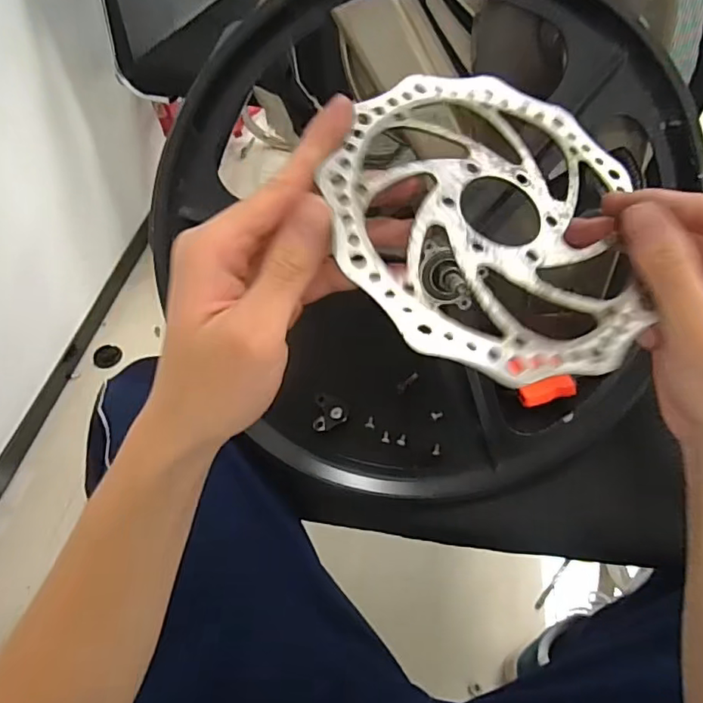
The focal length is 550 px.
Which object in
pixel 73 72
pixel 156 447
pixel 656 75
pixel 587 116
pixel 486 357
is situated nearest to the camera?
pixel 486 357

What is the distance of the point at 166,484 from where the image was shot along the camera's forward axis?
0.234 metres

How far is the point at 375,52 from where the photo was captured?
18.62 inches

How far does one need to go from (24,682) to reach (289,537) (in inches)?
8.50

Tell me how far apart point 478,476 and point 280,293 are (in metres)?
0.331

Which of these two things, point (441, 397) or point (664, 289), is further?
point (441, 397)

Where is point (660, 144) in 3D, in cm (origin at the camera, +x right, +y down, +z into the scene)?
(23.0, -15.4, 40.8)

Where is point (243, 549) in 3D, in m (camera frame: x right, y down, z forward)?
(-0.085, 0.156, 0.429)

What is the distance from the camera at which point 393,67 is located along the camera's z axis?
480mm

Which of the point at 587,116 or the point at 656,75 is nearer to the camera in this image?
the point at 656,75

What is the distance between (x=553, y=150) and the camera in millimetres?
258

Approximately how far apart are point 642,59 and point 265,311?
13.65 inches

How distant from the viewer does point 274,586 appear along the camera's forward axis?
0.431 metres

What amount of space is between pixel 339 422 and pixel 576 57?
1.142 ft

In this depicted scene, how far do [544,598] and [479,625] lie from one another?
109 millimetres

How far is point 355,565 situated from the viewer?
87.8 cm

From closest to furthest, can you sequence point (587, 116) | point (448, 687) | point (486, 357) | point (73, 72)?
point (486, 357) → point (587, 116) → point (448, 687) → point (73, 72)

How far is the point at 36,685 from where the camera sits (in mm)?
262

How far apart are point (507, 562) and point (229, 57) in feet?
2.468

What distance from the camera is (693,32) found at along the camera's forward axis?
54.4 cm

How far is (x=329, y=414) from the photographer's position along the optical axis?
52.2 cm

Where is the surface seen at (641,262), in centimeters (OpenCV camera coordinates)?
(12.5, -3.8, 23.6)

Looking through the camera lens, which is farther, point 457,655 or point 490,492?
point 457,655
